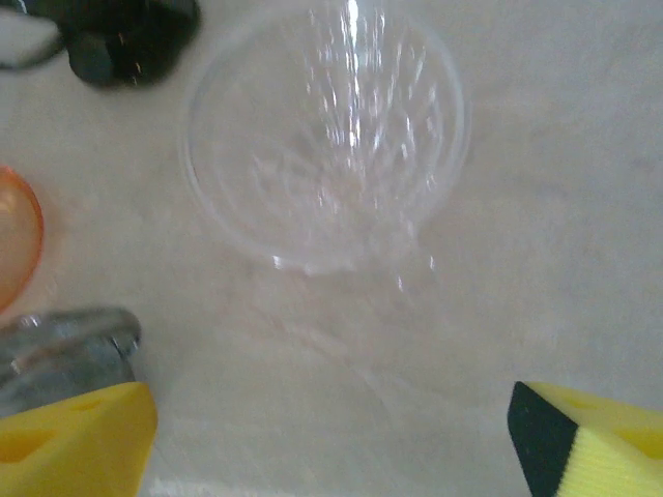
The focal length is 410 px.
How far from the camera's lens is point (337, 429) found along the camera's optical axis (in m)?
0.20

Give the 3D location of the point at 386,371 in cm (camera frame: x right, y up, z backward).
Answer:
(3.0, -6.1, -20.4)

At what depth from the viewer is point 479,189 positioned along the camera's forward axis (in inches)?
8.34

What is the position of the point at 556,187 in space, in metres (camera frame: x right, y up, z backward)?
(0.117, 0.031, -0.205)

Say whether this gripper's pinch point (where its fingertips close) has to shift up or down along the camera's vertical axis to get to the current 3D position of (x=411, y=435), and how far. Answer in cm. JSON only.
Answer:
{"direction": "down", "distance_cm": 5.5}

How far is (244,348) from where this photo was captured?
0.720ft

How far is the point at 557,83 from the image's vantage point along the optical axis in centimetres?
21.4

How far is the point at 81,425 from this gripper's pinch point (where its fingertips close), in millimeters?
50

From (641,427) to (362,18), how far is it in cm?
24.4

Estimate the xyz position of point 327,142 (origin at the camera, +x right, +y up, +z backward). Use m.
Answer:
(0.001, 0.061, -0.232)

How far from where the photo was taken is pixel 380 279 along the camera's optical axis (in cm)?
21.3

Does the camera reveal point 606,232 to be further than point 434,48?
No

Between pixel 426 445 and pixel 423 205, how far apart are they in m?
0.12

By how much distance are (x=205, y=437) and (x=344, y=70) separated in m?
0.22

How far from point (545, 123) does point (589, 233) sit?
0.06 metres

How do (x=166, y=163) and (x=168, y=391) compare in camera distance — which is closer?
(x=168, y=391)

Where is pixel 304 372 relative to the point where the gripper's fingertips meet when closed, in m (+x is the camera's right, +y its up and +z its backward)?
(-0.013, -0.029, -0.119)

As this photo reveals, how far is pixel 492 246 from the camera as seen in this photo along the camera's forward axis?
206 millimetres

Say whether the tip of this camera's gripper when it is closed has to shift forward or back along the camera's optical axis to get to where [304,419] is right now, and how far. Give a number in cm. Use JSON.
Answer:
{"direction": "forward", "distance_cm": 11.4}

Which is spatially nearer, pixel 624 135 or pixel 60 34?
pixel 624 135

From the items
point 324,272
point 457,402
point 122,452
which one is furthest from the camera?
point 324,272

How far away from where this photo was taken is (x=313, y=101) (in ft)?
0.78

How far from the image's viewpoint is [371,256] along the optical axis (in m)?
0.22

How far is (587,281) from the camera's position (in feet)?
0.64

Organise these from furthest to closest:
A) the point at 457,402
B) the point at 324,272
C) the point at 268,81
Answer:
1. the point at 268,81
2. the point at 324,272
3. the point at 457,402

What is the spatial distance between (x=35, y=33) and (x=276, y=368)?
0.950 feet

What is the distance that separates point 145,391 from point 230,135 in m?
0.18
